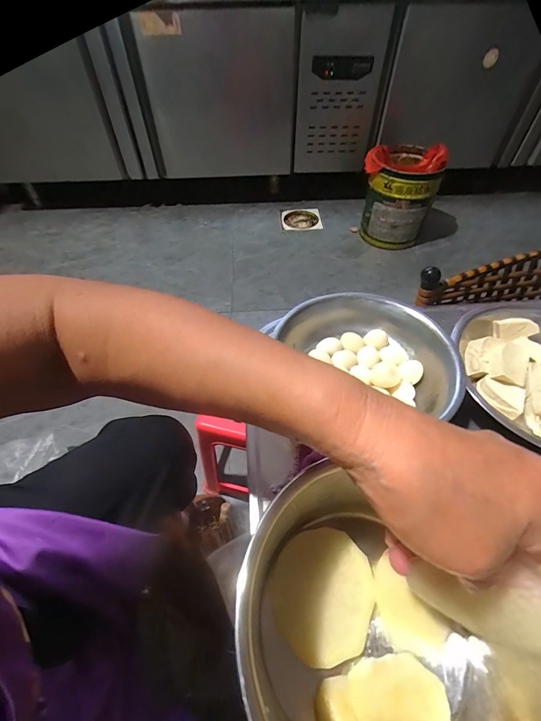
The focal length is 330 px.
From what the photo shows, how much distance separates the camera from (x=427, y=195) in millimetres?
1265

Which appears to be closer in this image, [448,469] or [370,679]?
[448,469]

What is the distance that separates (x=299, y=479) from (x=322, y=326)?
0.224 m

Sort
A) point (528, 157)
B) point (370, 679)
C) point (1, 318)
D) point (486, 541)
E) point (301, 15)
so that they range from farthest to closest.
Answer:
point (528, 157), point (301, 15), point (370, 679), point (1, 318), point (486, 541)

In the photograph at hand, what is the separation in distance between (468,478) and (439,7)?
5.709 feet

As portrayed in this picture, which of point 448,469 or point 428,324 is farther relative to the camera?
point 428,324

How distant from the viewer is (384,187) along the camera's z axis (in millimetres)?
1267

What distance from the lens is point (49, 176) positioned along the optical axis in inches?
49.98

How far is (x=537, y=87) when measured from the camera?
1.343 metres

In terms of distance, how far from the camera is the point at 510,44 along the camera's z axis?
1.242 metres

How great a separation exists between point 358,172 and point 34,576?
71.76 inches

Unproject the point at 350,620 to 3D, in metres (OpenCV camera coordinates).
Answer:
(0.056, 0.182, 0.231)

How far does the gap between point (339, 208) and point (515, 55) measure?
0.821m

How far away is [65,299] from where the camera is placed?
0.187 metres

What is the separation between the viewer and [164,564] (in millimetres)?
405

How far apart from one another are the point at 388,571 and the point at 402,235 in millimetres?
1423

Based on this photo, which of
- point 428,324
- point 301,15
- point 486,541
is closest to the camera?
point 486,541

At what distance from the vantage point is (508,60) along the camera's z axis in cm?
127.9

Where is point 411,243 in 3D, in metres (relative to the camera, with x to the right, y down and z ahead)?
(0.615, -0.511, 1.447)

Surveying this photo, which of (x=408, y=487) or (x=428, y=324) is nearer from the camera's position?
(x=408, y=487)

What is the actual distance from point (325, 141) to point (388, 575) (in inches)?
65.13

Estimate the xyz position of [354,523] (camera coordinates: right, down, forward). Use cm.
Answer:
(7.0, 13.6, 27.5)

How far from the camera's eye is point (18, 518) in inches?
13.64
